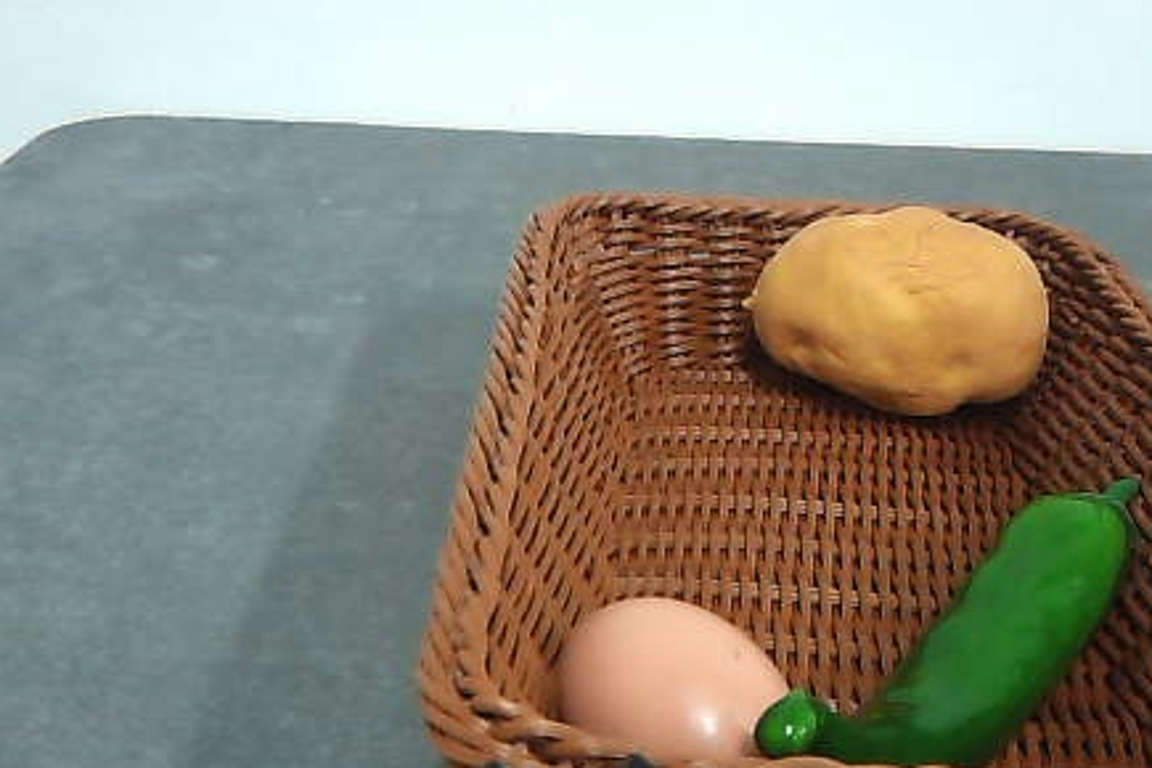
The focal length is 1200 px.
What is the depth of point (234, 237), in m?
0.551
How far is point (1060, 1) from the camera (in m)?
0.675
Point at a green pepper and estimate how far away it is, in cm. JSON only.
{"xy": [967, 684], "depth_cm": 26.1}
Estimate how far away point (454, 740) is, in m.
0.208
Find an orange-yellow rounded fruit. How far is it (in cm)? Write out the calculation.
Position in the image: (909, 308)
Edges: (772, 259), (1041, 358)
Apparent size = sqrt((1041 - 772)**2 + (358 - 259)**2) = 287 px
Physical size ~ 9.0 cm
Depth = focal length * physical size / apparent size = 1200 * 9.0 / 287 = 37.6 cm
